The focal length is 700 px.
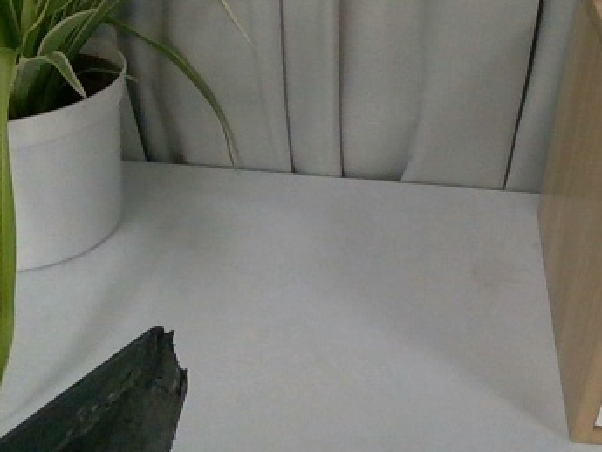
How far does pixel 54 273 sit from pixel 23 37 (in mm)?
185

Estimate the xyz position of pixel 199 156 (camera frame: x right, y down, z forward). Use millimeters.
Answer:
(-95, -67, 685)

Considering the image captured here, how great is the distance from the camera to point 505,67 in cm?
55.8

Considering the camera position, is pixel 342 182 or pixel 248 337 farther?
pixel 342 182

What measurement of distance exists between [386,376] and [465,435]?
0.224 ft

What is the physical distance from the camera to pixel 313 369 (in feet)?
1.540

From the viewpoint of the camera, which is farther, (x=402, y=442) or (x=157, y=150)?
(x=157, y=150)

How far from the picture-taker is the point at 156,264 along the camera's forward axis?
0.564 meters

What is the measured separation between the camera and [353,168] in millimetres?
669

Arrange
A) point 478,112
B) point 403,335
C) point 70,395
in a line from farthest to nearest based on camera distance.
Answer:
1. point 478,112
2. point 403,335
3. point 70,395

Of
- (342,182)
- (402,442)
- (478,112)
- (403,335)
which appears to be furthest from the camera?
(342,182)

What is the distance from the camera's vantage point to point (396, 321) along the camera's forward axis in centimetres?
50.2

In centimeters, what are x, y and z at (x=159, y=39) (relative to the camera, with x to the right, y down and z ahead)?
(-11.9, -15.9, 61.5)

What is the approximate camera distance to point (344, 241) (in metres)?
0.585

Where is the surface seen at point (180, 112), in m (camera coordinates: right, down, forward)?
(-0.108, -0.104, 0.659)

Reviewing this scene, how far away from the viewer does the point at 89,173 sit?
541mm

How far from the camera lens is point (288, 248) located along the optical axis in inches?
22.73

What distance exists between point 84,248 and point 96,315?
0.252 ft

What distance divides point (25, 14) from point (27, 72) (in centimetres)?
3.5

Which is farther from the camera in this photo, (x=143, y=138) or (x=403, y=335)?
(x=143, y=138)

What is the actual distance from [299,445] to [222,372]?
0.081 meters

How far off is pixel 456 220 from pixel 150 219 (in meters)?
0.263

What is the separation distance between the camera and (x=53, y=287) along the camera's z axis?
0.545 metres
